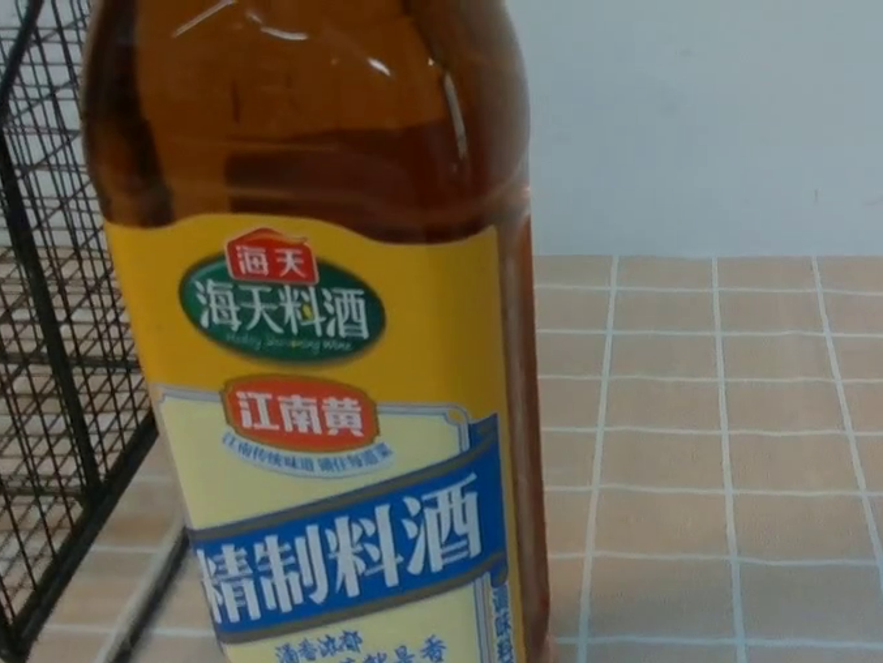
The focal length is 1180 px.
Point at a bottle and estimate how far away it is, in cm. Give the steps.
Location: (325, 431)
Edges: (159, 422), (537, 403)
Span in pixels = √((537 − 159)² + (422 − 403)²) = 378 px
True span ≈ 7.6 cm
Distance from the camera = focal length × true span / span in pixels = 1180 × 7.6 / 378 = 23.7 cm
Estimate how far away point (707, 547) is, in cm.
40.2
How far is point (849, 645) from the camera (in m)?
0.364
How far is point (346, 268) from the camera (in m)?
0.210
